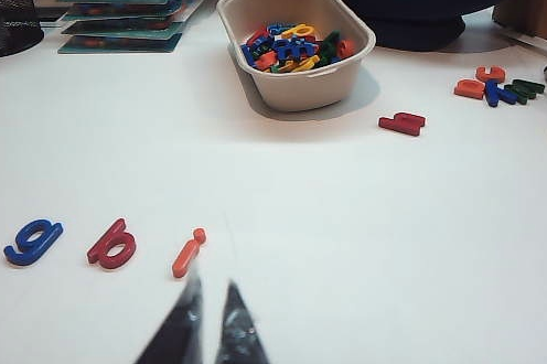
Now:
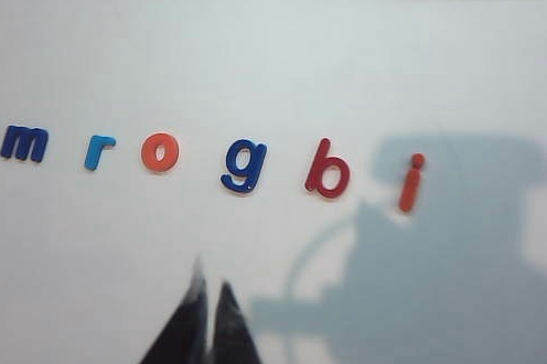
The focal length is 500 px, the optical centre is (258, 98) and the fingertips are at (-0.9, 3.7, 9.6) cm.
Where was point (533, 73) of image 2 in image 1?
[302, 186]
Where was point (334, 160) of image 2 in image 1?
[124, 235]
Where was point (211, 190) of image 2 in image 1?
out of view
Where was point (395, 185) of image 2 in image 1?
[174, 255]
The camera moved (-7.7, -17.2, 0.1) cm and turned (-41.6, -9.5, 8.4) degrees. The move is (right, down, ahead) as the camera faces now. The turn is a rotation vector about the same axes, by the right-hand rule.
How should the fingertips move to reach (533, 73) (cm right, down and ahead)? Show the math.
Match in image 1: (302, 186)
Lens distortion: small
Corrected for the turn = (302, 186) rotated by (41.6, 9.5, -8.4) degrees = (390, -231)
Parallax in y = -231 - 73 = -304 px
Pixels from centre = -231 - 98 = -329 px
Depth = (focal length * move down - pixels from centre * move ahead) / parallax = (500 * (-17.2) - (-329) * 0.1) / (-304) = (-8600 - (-32.9)) / (-304) = -8567.1 / (-304) = 28.2 cm
Right of the camera ~ 15.3 cm
Down from the camera ~ -1.4 cm
Offset = (right, down, depth) - fingertips = (15.3, -1.4, 28.2) - (-0.9, 3.7, 9.6) = (16.2, -5.1, 18.6) cm
Between the fingers? no
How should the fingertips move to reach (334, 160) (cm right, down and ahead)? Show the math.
Match in image 1: (124, 235)
Lens distortion: small
Corrected for the turn = (124, 235) rotated by (41.6, 9.5, -8.4) degrees = (201, -133)
Parallax in y = -133 - 160 = -293 px
Pixels from centre = -133 - 98 = -231 px
Depth = (focal length * move down - pixels from centre * move ahead) / parallax = (500 * (-17.2) - (-231) * 0.1) / (-293) = (-8600 - (-23.1)) / (-293) = -8576.9 / (-293) = 29.3 cm
Right of the camera = (x - centre x) * depth / focal length = (334 - 258) * 29.3 / 500 = 4.5 cm
Down from the camera = (y - centre y) * depth / focal length = (160 - 98) * 29.3 / 500 = 3.6 cm
Offset = (right, down, depth) - fingertips = (4.5, 3.6, 29.3) - (-0.9, 3.7, 9.6) = (5.4, -0.1, 19.7) cm
Between the fingers? no
